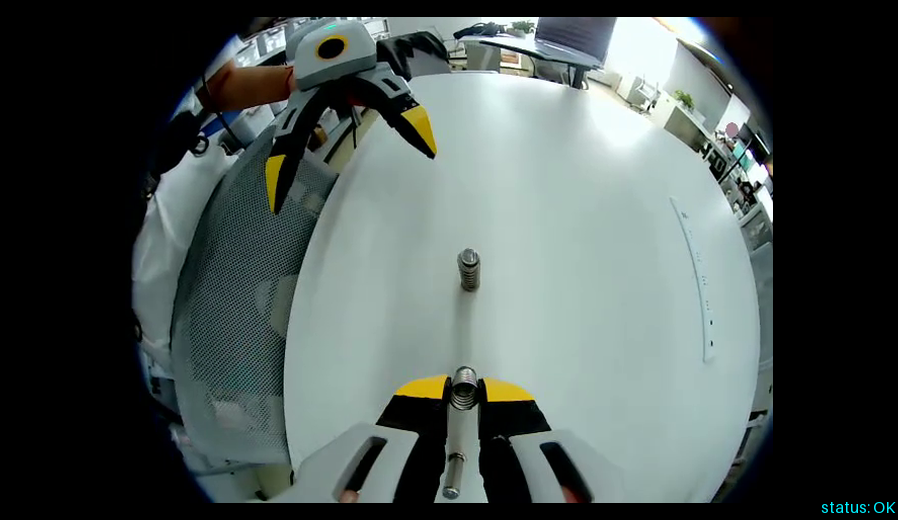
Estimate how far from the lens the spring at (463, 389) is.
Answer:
10.5 cm.
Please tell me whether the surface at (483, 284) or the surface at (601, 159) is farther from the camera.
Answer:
The surface at (601, 159).
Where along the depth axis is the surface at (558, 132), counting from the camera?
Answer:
28.1 cm.
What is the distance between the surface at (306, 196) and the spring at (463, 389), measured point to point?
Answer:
32.0 cm.
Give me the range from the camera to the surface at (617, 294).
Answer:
18.5 cm.
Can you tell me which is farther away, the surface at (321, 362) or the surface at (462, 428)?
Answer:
The surface at (321, 362).
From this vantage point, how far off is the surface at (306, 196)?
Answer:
24.3 cm.
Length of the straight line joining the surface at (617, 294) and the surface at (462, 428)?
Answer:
20.4 cm.
